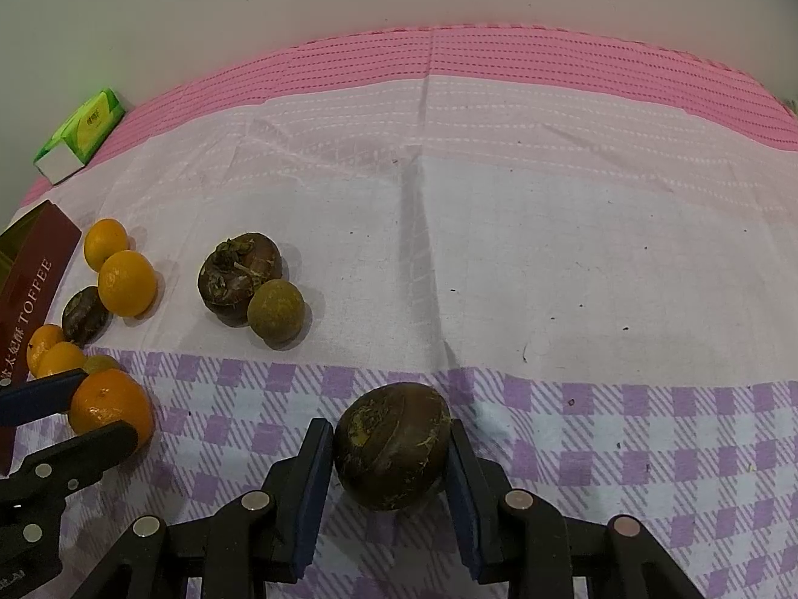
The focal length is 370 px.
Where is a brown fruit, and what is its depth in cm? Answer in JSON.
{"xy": [392, 446], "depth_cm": 9.9}
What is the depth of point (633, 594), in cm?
4.4
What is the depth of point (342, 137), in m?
0.220
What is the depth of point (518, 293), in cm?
14.8
